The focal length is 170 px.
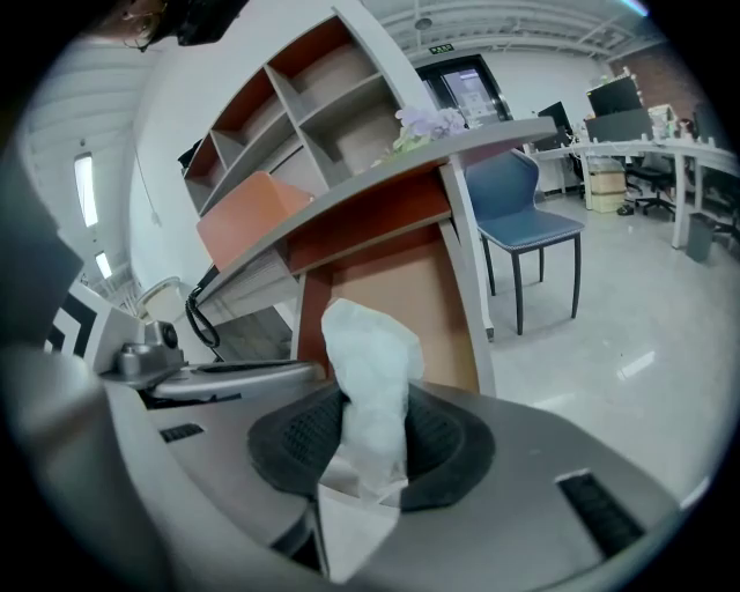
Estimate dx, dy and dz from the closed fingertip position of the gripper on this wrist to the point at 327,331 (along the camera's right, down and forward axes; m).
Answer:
(-0.021, -0.028, 0.005)

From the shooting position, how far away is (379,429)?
0.260ft

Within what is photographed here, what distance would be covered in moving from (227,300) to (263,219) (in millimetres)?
235

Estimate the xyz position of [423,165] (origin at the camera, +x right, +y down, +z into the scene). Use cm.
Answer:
(3.8, -9.1, 10.6)

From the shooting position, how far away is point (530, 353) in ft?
2.011

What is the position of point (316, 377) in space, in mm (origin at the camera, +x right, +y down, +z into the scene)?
(-38, 59, 111)

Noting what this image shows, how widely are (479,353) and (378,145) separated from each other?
1.918 ft

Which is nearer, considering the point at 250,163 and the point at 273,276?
the point at 273,276

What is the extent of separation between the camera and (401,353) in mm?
98

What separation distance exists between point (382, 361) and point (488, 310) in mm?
1029

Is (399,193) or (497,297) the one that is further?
(497,297)

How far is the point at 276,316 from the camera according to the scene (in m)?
0.922

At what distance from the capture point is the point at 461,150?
8.9 cm

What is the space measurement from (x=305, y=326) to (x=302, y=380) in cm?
11.0

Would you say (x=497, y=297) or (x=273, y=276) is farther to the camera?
(x=497, y=297)

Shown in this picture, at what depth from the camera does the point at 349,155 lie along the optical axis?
0.463 metres

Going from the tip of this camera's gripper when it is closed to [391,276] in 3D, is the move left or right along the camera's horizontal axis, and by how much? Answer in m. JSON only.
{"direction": "right", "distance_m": 0.034}

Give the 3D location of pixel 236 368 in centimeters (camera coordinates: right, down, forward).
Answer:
(-8.5, 4.8, 9.0)

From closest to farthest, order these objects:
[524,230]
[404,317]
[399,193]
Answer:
[399,193] → [404,317] → [524,230]

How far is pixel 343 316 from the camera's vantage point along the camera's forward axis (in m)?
0.113

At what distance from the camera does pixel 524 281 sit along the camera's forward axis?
878 mm

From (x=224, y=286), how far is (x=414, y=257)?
0.351m

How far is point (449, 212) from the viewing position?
0.145 metres

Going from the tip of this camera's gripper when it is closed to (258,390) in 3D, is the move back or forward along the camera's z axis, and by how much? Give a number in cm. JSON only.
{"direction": "back", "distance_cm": 3.0}

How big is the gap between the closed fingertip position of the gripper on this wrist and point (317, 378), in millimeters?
31

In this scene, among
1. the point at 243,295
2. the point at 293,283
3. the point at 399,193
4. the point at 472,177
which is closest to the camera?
the point at 399,193

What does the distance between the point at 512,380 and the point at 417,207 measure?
0.849 metres
